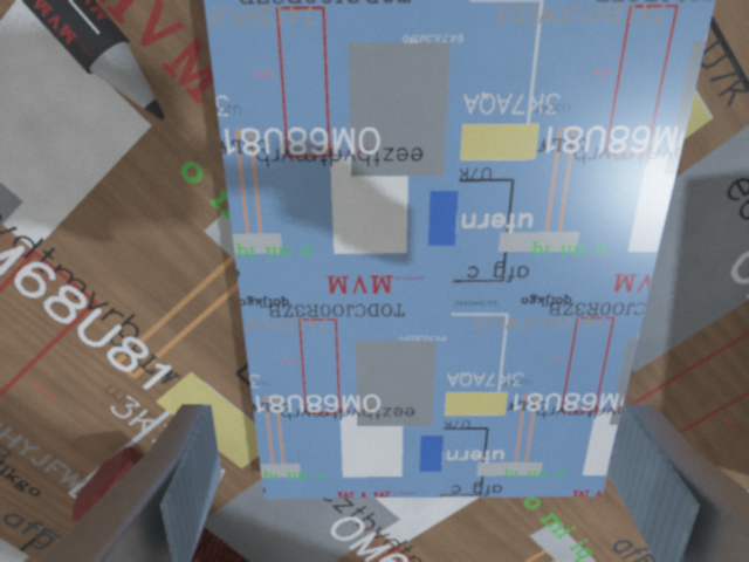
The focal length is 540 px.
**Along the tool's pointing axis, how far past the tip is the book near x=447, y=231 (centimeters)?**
about 8.2 cm

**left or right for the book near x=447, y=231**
right

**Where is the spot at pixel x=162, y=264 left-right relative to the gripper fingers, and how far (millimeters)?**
93 mm left

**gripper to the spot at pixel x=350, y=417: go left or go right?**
left

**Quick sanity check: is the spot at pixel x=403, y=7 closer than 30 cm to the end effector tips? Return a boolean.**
true

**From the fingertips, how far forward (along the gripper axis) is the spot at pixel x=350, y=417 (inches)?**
about 3.3 in

